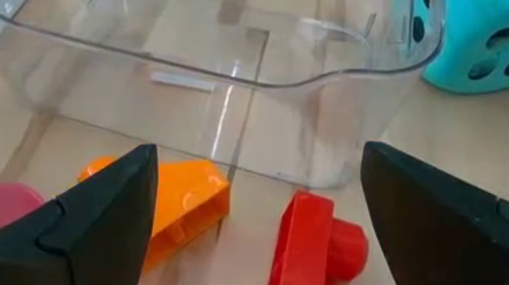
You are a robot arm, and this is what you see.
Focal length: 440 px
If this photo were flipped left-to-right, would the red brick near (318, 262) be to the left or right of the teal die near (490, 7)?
right
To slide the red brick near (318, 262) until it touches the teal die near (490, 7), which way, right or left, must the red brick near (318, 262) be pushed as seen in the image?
right
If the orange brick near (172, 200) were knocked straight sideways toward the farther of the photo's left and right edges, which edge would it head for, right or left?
right
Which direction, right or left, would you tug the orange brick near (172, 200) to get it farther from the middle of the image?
left
